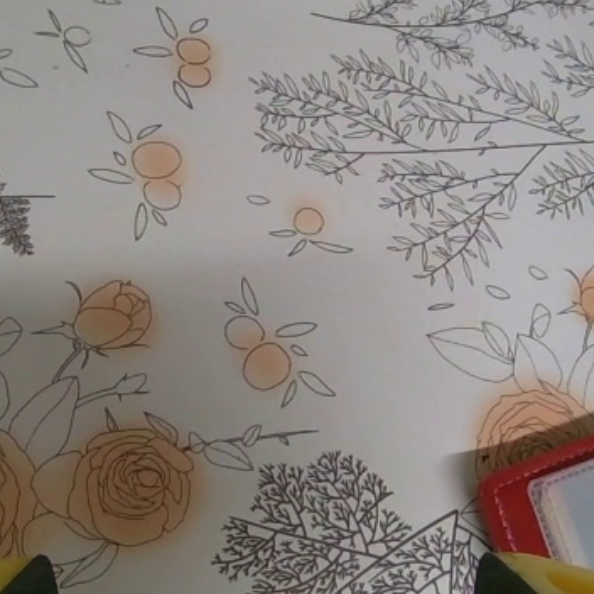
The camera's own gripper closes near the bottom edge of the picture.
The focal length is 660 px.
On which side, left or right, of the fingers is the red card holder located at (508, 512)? Right.
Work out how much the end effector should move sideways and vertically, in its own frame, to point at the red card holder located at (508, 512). 2.3 inches to the right, 1.3 inches down.
